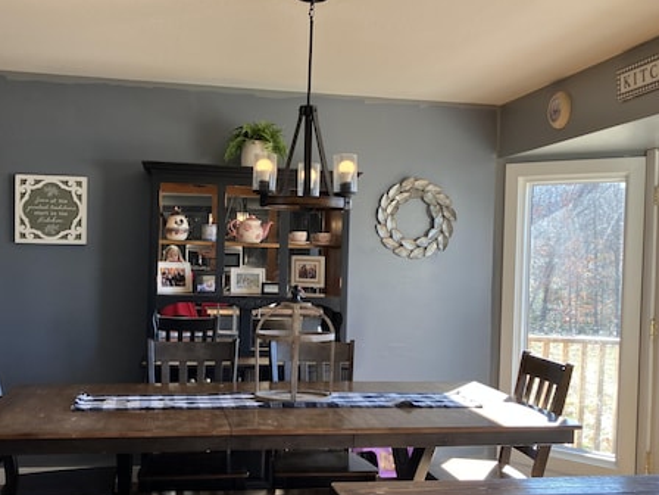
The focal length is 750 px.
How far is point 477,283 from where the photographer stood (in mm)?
4777

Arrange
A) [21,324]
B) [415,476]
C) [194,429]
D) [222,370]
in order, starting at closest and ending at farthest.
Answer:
[194,429] → [415,476] → [222,370] → [21,324]

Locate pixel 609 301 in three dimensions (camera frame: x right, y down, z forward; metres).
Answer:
(1.63, 0.31, 4.37)

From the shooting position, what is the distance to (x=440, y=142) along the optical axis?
4754 mm

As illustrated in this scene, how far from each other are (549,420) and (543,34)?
5.59 feet

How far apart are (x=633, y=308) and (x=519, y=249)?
2.53 ft

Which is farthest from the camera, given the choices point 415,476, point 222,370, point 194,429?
point 222,370

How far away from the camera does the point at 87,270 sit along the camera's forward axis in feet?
14.0

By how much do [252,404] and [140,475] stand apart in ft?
1.91

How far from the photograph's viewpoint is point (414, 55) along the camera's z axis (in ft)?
12.2

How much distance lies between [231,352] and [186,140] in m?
1.56

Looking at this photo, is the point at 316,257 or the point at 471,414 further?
the point at 316,257

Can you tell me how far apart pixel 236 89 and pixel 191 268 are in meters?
1.10

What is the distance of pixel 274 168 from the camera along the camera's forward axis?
288 cm

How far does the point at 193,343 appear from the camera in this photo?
3.35 meters

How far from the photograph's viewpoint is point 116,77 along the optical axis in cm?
426

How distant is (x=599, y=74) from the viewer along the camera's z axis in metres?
3.80

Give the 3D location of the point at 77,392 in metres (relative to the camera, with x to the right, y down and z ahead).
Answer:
(-1.03, 0.59, 2.99)

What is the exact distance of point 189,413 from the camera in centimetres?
266

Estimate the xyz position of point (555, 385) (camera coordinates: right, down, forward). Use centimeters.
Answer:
(91, 56, 303)

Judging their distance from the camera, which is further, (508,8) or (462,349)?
(462,349)

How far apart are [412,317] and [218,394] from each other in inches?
76.5

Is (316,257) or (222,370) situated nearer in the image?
(222,370)
